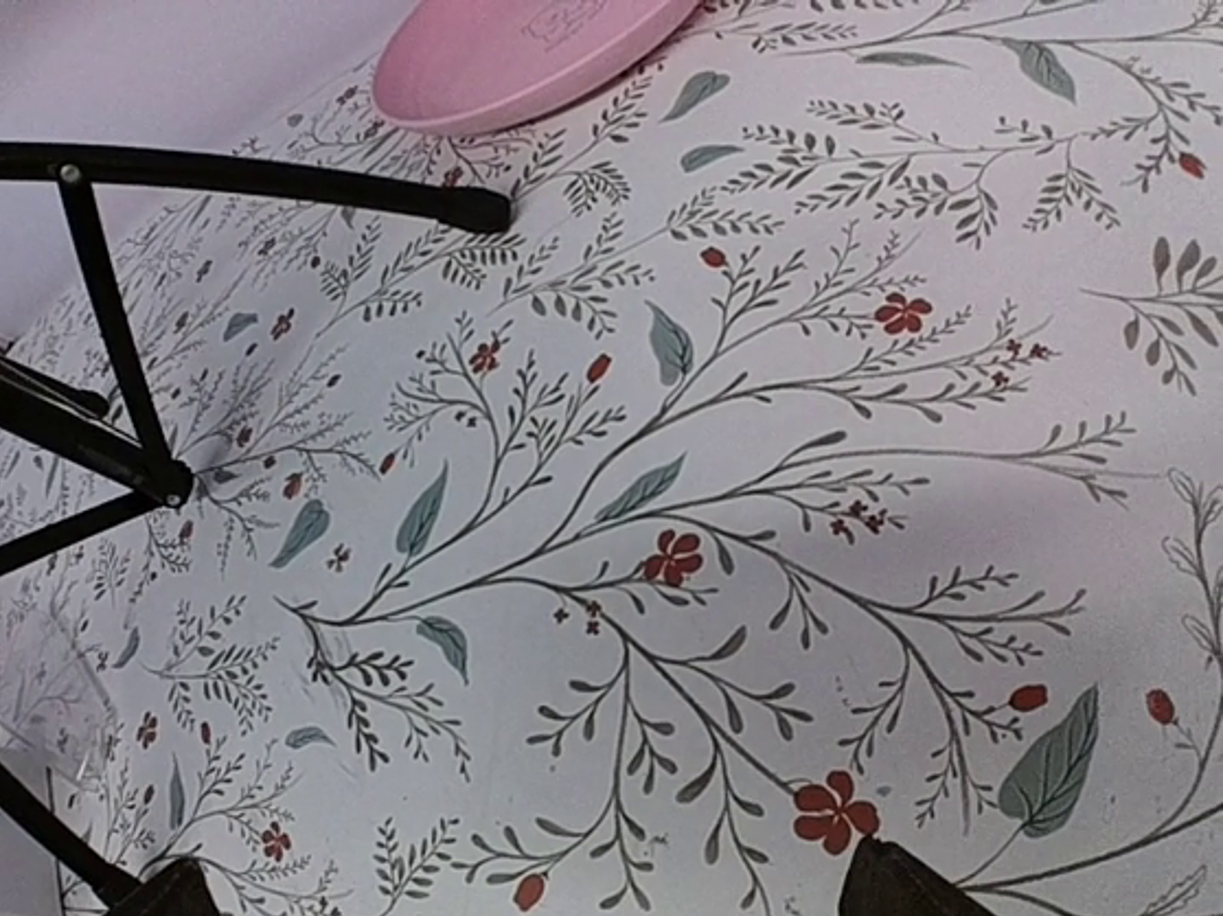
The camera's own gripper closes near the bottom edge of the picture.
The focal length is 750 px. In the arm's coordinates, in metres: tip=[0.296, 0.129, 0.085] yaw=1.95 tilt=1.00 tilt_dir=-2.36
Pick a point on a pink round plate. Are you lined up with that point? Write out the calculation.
Pink round plate: at (470, 66)
Where the gripper would land if lowered straight down: (718, 875)
Error right in the picture ≈ -0.068 m
Error up in the picture ≈ 0.361 m
Picture right, in the arm's axes = (cos(yaw), sin(yaw)) = (cos(1.95), sin(1.95)) = (-0.370, 0.929)
Picture up, in the arm's axes = (-sin(yaw), cos(yaw)) = (-0.929, -0.370)
Move = error right × picture right + error up × picture up = -0.068 × (-0.370, 0.929) + 0.361 × (-0.929, -0.370) = (-0.310, -0.197) m
Target = tip + move = (0.296, 0.129) + (-0.310, -0.197) = (-0.014, -0.068) m
Distance to move = √((-0.310)² + (-0.197)²) = 0.367 m
Lined up (within 0.02 m)? 0.367 ≥ 0.02, so no
